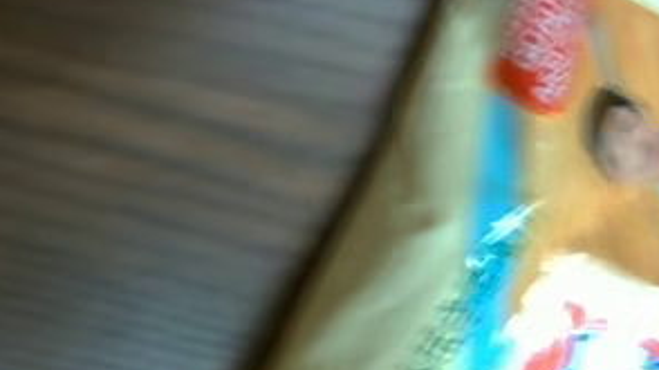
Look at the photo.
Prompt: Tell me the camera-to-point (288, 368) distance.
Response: Maybe 0.165 metres.

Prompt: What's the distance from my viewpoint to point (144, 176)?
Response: 0.150 metres from the camera.

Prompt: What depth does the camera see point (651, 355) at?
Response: Roughly 0.162 metres from the viewpoint.

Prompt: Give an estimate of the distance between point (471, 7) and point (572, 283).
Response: About 0.063 metres, straight-line.

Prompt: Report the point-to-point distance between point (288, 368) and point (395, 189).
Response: I'd say 0.048 metres.

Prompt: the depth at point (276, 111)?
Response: Its depth is about 0.149 metres.

